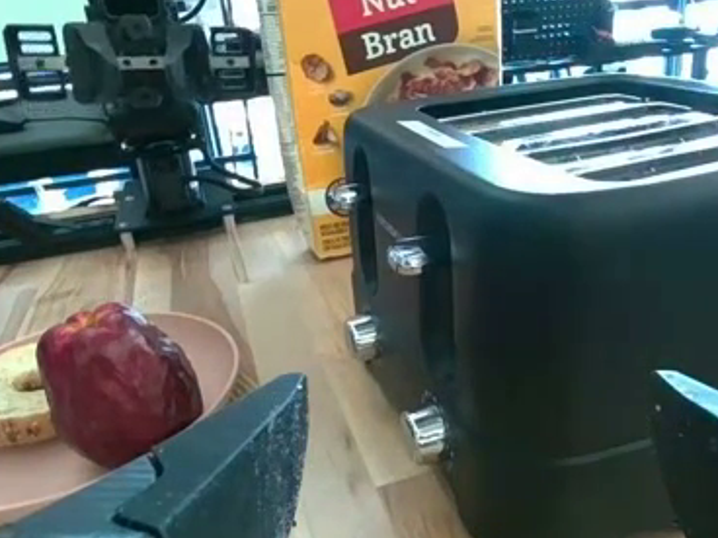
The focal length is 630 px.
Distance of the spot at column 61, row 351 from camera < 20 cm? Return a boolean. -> False
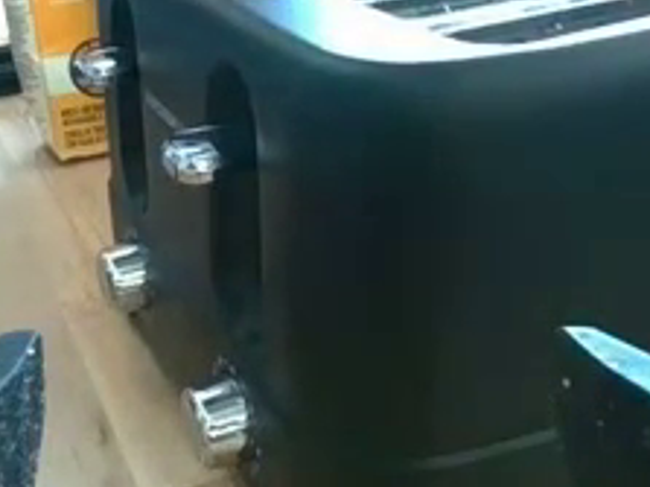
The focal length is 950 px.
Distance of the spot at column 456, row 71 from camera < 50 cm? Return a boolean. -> True
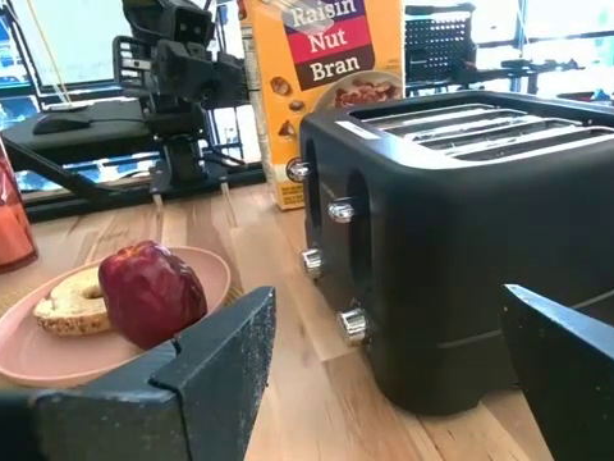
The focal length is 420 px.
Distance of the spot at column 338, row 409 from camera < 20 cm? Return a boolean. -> False
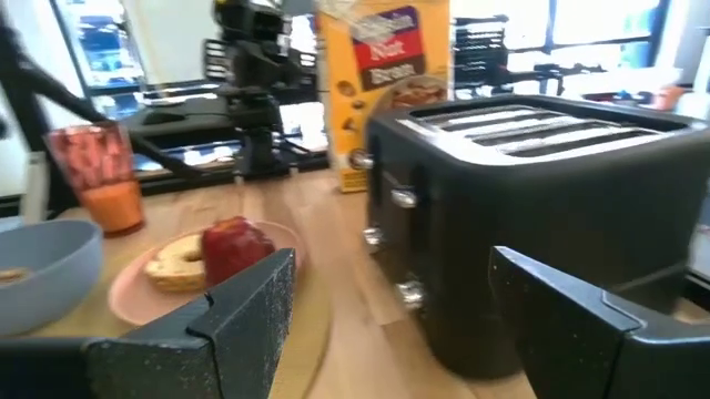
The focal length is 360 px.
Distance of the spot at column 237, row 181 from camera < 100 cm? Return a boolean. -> True
